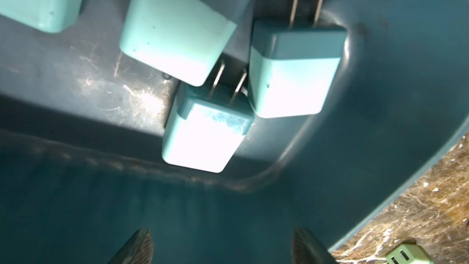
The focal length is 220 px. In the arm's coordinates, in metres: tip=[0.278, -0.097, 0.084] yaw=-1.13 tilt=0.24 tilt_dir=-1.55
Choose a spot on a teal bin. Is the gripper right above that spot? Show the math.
Teal bin: pixel (46, 175)
Spot straight below the gripper: (205, 169)
Gap right in the image: about -0.089 m
Gap up in the image: about 0.003 m
Image right, in the arm's axes = (cos(yaw), sin(yaw)) = (cos(-1.13), sin(-1.13)) = (0.427, -0.904)
Image up, in the arm's axes = (-sin(yaw), cos(yaw)) = (0.904, 0.427)
Move = gap right * image right + gap up * image up = -0.089 * (0.427, -0.904) + 0.003 * (0.904, 0.427) = (-0.035, 0.082) m
Goal = tip + move = (0.278, -0.097) + (-0.035, 0.082) = (0.243, -0.015) m
Distance to move = sqrt((-0.035)^2 + 0.082^2) = 0.089 m
Lined up (within 0.02 m)? 0.089 >= 0.02, so no
